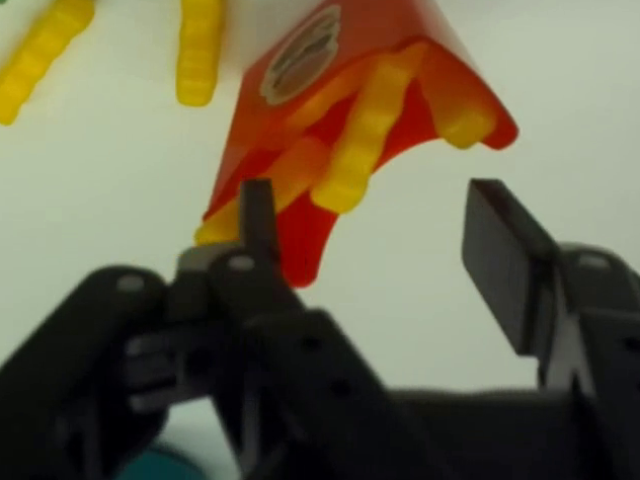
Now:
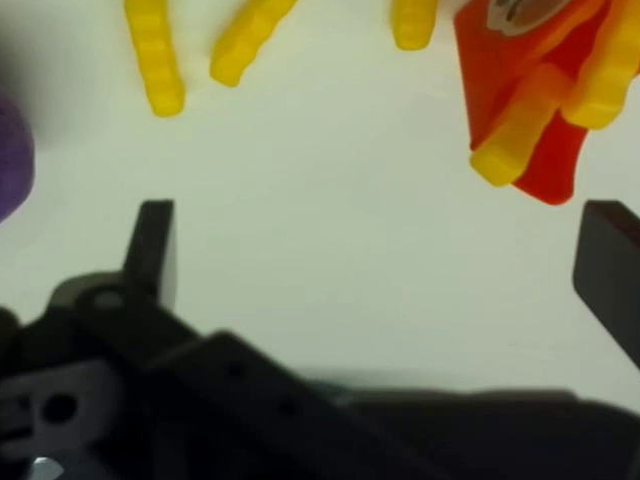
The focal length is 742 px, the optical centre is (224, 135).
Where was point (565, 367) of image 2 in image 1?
hidden
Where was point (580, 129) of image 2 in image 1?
[330, 212]
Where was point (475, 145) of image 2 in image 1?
[207, 216]
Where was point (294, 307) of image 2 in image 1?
hidden
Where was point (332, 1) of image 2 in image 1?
[116, 46]
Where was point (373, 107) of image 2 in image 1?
[167, 160]
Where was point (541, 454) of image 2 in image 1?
on the gripper
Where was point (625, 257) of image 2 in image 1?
on the gripper
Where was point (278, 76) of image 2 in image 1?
[65, 118]
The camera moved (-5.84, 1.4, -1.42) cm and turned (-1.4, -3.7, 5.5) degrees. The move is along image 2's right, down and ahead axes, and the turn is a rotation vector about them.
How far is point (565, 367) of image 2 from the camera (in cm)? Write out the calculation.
Same point in image 1: hidden, so can't triangulate
Estimated depth: about 38.7 cm
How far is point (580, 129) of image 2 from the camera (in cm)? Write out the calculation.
Same point in image 1: (330, 212)
Lens distortion: small
With the camera's turn undone = (330, 212) rotated by (1.4, 3.7, -5.5) degrees = (385, 182)
Disparity in x = 385 - 580 = -195 px
Pixels from centre = 385 - 224 = 161 px
Depth = (focal length * move right - pixels from centre * move ahead) / disparity = (742 * (-5.84) - 161 * (-1.42)) / (-195) = (-4333.28 - (-228.62)) / (-195) = -4104.66 / (-195) = 21.0 cm
